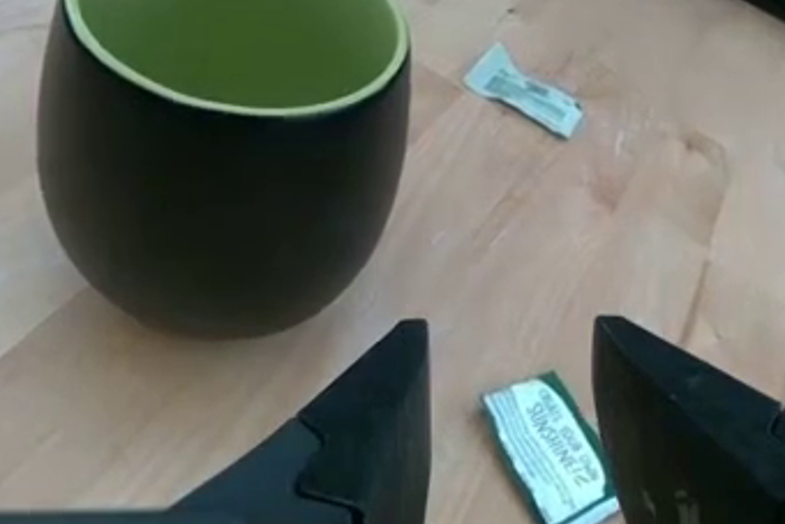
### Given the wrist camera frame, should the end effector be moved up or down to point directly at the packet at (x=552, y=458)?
Down

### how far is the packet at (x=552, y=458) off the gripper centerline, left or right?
2.8 centimeters right

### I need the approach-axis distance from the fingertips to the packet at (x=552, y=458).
10.9 centimeters

